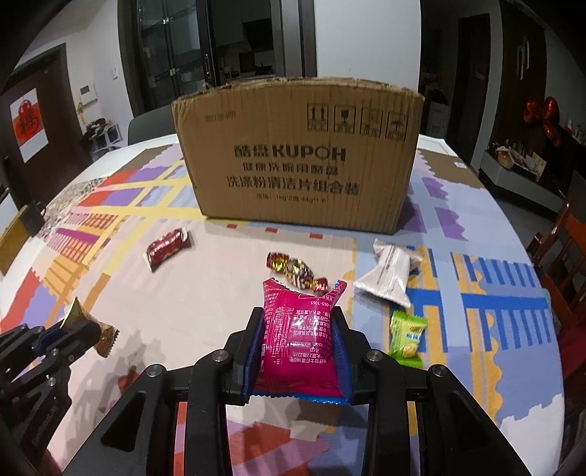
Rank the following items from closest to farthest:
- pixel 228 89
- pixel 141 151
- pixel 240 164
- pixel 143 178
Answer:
pixel 228 89 < pixel 240 164 < pixel 143 178 < pixel 141 151

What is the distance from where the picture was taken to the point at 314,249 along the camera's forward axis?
0.23m

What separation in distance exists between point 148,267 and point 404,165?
0.29 metres

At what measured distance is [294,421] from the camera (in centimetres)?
12.2

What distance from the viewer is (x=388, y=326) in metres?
0.17

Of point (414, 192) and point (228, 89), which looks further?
point (414, 192)

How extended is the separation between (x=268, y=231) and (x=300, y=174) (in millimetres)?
78

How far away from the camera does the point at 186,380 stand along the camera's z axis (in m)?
0.06

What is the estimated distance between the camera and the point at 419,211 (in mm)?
265

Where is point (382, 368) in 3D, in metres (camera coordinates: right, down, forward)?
(0.029, 0.039, 0.064)

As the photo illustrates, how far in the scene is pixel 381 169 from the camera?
17.9 cm

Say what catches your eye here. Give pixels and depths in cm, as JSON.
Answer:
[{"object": "green candy packet", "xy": [406, 338], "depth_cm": 14.3}, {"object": "red wrapped bar", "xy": [166, 249], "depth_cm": 22.4}, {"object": "cardboard box", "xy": [304, 157], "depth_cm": 18.7}, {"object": "twist-wrapped candy", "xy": [296, 273], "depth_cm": 18.8}, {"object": "white sachet", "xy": [390, 274], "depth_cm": 17.1}, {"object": "pink snack packet", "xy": [298, 337], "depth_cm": 8.8}]

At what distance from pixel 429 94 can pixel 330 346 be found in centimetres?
384.5

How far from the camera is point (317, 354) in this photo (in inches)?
3.31

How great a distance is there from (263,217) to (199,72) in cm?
357.0

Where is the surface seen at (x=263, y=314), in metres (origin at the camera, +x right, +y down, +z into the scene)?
(-0.015, 0.028, 0.100)

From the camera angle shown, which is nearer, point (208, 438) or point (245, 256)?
point (208, 438)

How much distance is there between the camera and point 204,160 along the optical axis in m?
0.21
